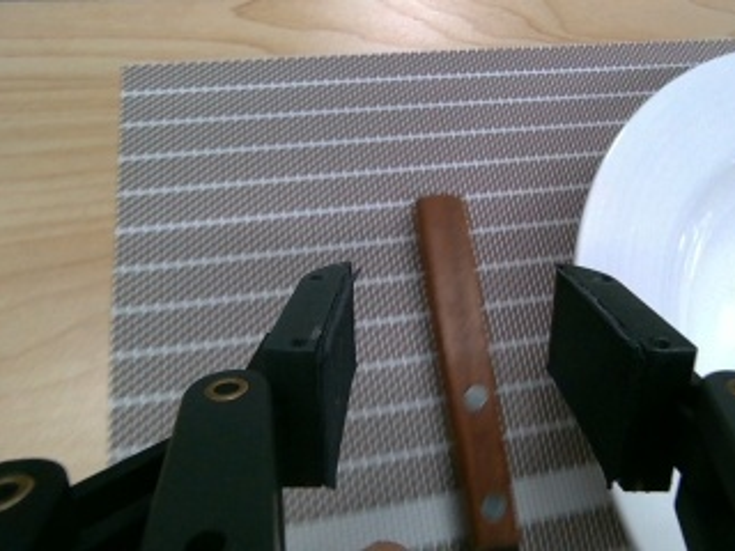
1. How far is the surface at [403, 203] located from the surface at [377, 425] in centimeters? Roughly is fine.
7 centimetres
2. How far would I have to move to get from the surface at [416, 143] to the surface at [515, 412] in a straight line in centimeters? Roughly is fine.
10 centimetres
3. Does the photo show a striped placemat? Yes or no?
yes
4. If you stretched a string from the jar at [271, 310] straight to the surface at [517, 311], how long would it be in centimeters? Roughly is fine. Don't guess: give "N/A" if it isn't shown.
N/A
